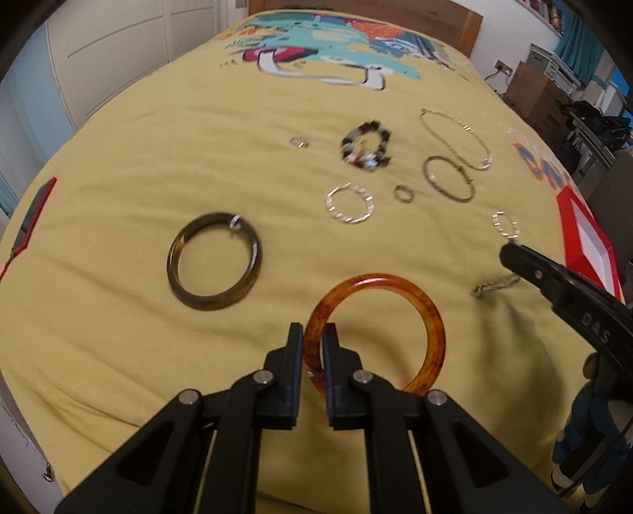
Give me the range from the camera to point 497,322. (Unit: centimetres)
~15.8 cm
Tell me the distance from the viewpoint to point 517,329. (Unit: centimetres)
~15.4 cm
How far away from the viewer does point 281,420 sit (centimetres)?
~6.3 cm
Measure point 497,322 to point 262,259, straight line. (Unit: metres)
~0.199 m
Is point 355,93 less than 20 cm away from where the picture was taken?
no
